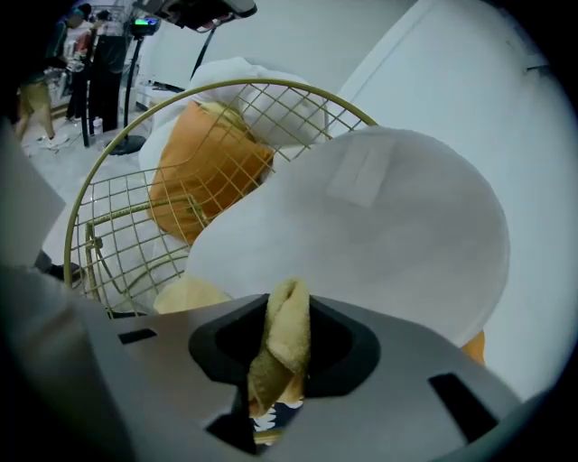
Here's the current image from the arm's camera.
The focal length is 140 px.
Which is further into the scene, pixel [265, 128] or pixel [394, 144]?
pixel [265, 128]
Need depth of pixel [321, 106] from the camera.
about 20.8 centimetres
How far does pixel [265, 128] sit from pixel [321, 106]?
about 24.0 centimetres
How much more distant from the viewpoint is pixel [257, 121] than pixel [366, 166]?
about 21.6 centimetres
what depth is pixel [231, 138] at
about 37.7 centimetres
